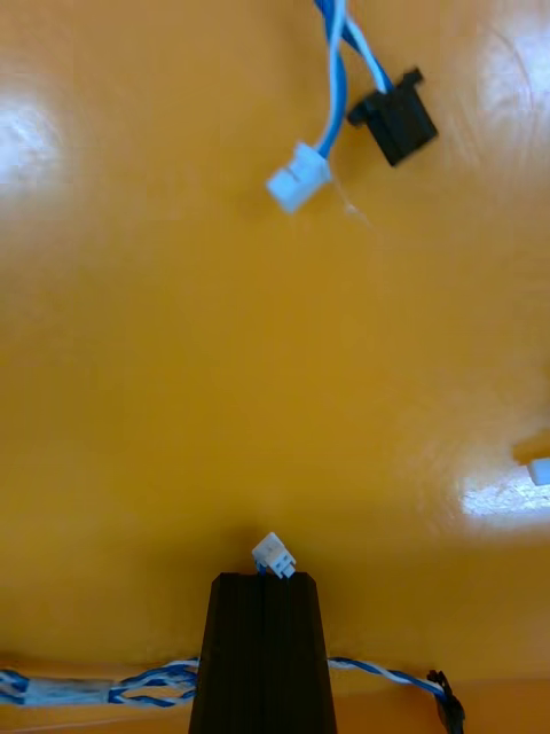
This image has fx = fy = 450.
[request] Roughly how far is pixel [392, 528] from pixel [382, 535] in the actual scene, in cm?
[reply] About 0.3 cm, straight-line.
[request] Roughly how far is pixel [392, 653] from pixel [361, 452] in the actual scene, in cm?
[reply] About 6.0 cm, straight-line.
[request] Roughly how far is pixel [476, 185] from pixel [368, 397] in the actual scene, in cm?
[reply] About 4.1 cm, straight-line.
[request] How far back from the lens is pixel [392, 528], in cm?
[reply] Maybe 9.8 cm.
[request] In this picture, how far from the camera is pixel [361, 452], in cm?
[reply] Roughly 9.1 cm.
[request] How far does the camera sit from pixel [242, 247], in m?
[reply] The depth is 0.077 m.
